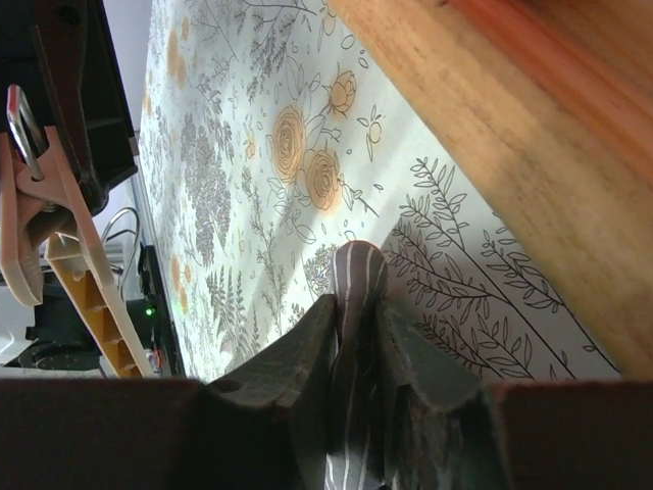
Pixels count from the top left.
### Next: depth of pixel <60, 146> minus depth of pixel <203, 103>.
-8.6 inches, approximately.

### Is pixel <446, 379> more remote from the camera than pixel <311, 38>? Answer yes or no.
no

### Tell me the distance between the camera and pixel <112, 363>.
8.4 inches from the camera.

